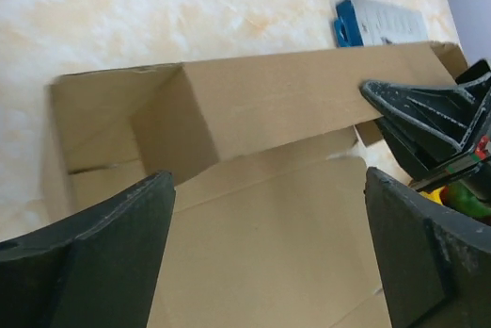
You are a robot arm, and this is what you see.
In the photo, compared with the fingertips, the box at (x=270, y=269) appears lower.
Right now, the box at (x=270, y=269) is 27.8 cm from the gripper tips.
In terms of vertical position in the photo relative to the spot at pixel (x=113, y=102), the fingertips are further down.
